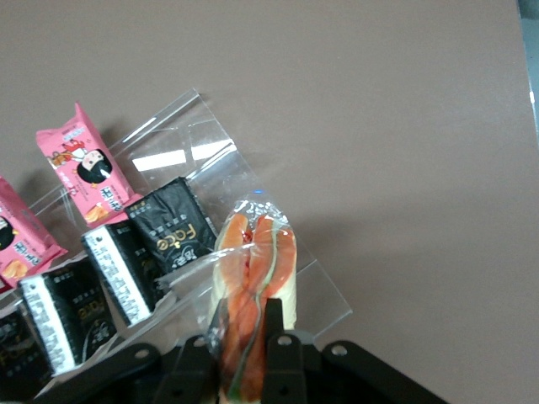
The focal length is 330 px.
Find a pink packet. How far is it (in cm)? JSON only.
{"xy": [76, 151], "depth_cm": 30.2}
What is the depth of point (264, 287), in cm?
14.3
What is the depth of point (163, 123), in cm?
36.9
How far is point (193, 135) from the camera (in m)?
0.37
